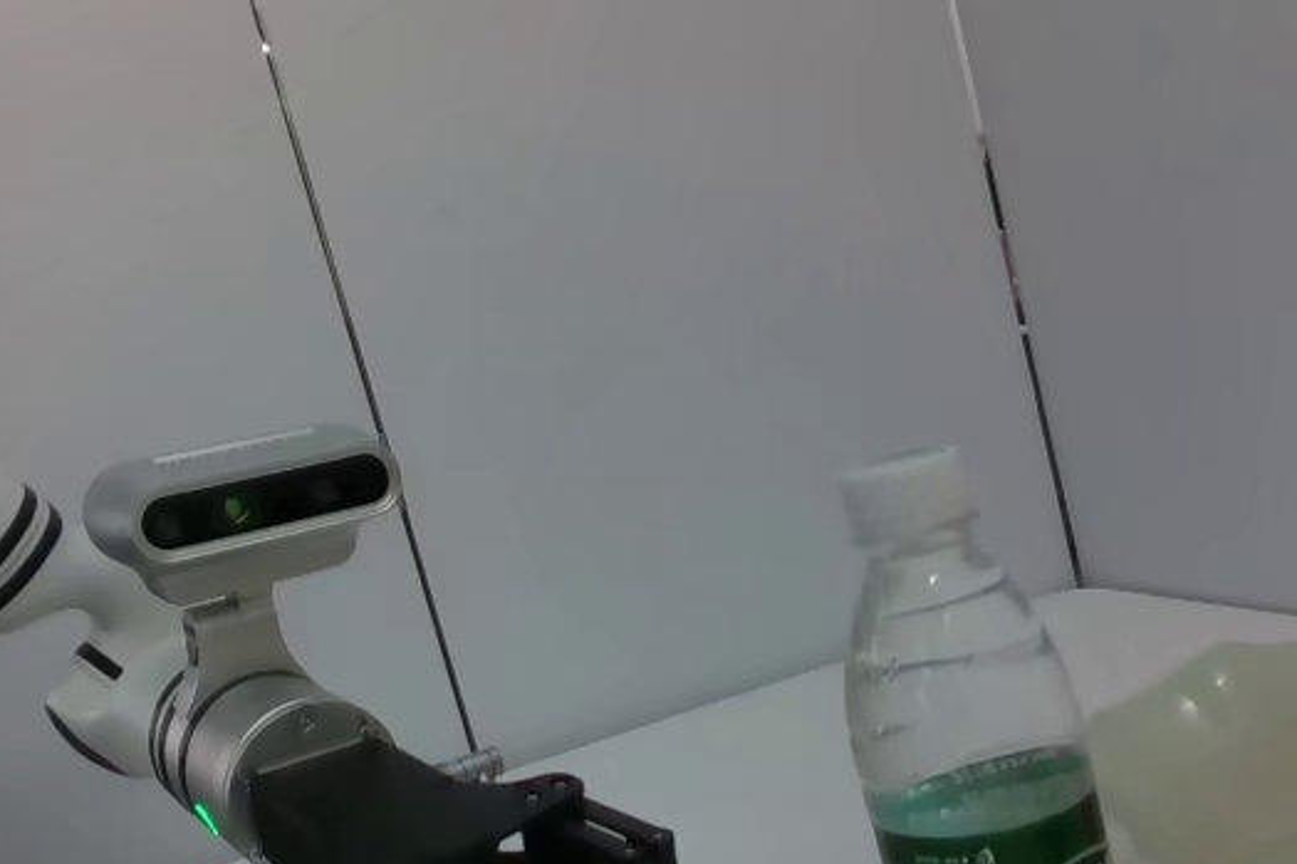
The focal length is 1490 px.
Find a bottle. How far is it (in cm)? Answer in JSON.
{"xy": [964, 719], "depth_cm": 38.6}
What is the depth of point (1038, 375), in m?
0.939
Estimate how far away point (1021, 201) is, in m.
0.901
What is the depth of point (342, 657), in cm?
87.1
